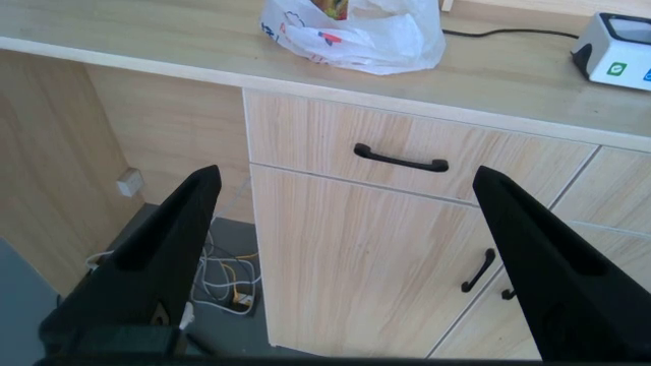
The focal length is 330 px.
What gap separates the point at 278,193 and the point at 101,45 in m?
0.331

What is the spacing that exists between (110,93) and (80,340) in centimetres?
123.6

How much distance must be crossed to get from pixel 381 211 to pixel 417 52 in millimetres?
257

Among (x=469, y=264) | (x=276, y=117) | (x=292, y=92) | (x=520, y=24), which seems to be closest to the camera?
(x=292, y=92)

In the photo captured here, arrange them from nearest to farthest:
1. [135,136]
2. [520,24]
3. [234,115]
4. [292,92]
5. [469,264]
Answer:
[292,92] < [469,264] < [520,24] < [234,115] < [135,136]

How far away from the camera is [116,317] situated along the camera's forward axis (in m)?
0.069

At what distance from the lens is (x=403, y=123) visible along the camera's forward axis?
430 mm

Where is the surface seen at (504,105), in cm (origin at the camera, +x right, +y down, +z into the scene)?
(21.9, -10.1, 41.4)

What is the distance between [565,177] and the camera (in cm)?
43.8

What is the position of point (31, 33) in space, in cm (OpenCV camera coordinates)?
(-43.3, -22.5, 48.6)

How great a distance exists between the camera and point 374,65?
1.401 feet

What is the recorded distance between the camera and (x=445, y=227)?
1.773ft

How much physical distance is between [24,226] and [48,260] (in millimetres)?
156

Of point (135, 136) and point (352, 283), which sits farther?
point (135, 136)

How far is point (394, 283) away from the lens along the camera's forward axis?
0.675 meters

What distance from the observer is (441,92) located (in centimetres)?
42.7

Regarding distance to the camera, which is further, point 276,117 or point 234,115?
point 234,115

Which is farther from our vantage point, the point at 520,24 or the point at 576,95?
the point at 520,24

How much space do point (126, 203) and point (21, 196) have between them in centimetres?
39.6

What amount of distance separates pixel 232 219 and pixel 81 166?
1.803ft

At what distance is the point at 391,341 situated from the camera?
85.5cm

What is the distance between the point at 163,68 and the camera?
44.1 cm

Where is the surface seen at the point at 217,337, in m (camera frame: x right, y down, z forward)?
(-0.362, 0.495, 1.101)
